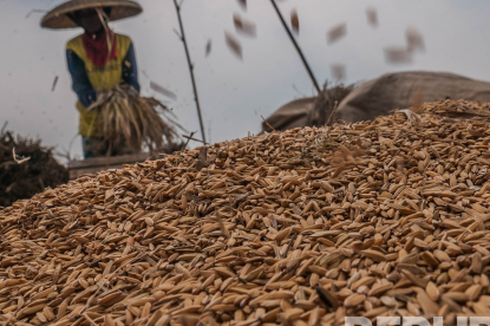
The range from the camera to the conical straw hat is 2.83 m.
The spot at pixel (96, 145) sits 2.80 m from the camera.
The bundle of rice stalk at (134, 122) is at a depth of 2.74 m.
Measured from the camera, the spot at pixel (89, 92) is 2.88 m away.
